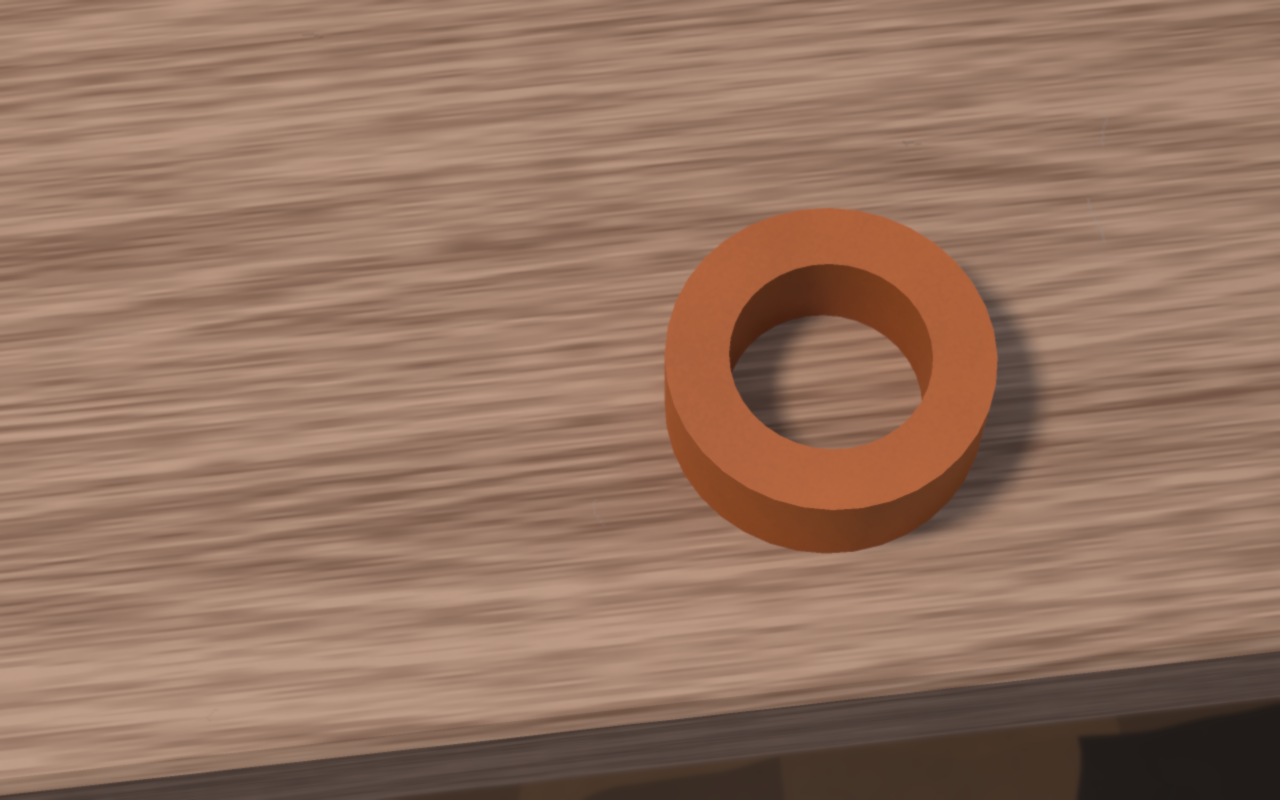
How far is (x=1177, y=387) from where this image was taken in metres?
0.44

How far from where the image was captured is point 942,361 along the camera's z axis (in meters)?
0.42

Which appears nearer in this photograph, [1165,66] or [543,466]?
[543,466]

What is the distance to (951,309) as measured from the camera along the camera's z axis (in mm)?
429

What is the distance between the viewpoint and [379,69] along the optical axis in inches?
18.46

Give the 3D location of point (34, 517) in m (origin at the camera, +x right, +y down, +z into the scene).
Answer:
(-0.097, 0.019, 0.436)

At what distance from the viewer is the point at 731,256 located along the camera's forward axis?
1.419ft

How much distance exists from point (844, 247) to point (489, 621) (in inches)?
3.23

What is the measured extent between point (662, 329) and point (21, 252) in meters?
0.11

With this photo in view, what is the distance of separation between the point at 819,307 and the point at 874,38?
5.5cm

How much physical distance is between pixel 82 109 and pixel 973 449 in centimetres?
16.4

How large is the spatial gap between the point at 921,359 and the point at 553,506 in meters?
0.06

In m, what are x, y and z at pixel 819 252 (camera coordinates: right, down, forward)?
(0.029, -0.024, 0.433)

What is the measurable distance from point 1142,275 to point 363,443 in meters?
0.13

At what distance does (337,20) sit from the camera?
1.552 feet

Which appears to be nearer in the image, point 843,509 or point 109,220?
point 843,509

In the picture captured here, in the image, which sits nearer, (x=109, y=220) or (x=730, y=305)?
(x=730, y=305)

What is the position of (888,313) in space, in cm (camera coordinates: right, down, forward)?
(4.0, -1.4, 44.0)

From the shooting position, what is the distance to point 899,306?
0.43 metres

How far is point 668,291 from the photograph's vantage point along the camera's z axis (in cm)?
45.1

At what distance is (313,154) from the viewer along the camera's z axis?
462 mm
